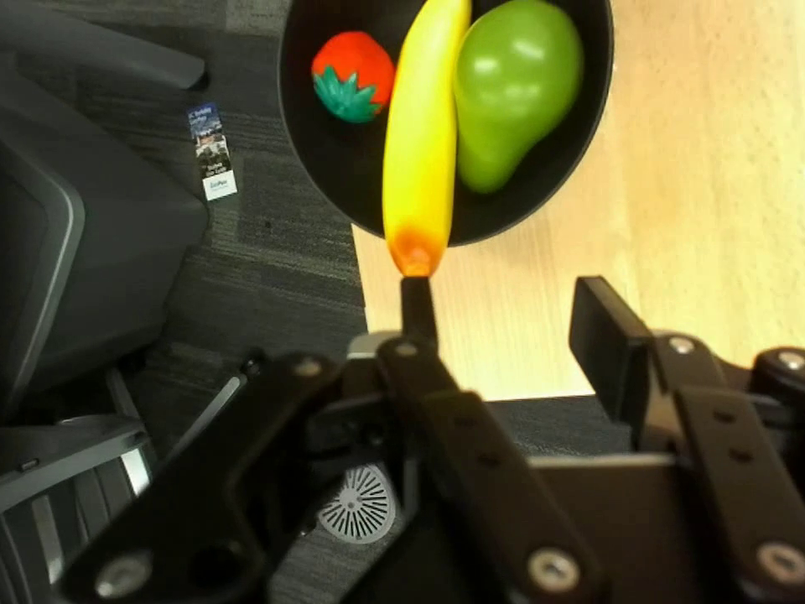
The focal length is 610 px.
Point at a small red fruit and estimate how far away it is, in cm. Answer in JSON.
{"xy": [358, 66], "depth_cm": 33.5}
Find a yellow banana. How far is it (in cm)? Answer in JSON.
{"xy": [419, 151], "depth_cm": 29.8}
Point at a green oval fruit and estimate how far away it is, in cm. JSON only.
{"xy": [516, 75], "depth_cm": 29.0}
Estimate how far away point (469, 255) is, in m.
0.378
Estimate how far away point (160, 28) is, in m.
1.416
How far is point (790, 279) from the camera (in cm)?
31.8
